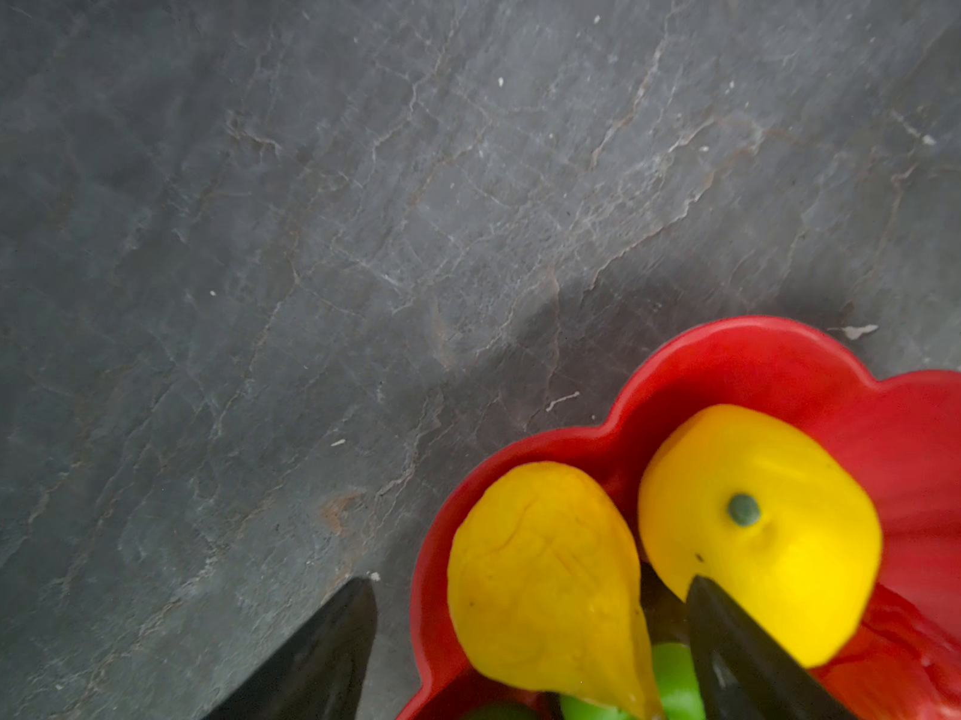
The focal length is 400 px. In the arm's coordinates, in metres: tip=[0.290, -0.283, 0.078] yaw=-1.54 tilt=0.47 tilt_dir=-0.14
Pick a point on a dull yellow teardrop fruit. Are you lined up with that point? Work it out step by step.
Dull yellow teardrop fruit: at (540, 585)
Spot straight below the gripper: (529, 597)
Offset right in the picture ≈ 0.003 m
Offset up in the picture ≈ 0.003 m
Picture right, in the arm's axes = (cos(yaw), sin(yaw)) = (cos(-1.54), sin(-1.54)) = (0.031, -1.000)
Picture up, in the arm's axes = (-sin(yaw), cos(yaw)) = (1.000, 0.031)
Move = offset right × picture right + offset up × picture up = 0.003 × (0.031, -1.000) + 0.003 × (1.000, 0.031) = (0.003, -0.003) m
New position = tip + move = (0.290, -0.283) + (0.003, -0.003) = (0.293, -0.286) m
Length of the move = √(0.003² + (-0.003)²) = 0.004 m
Lined up (within 0.02 m)? 0.004 < 0.02, so yes
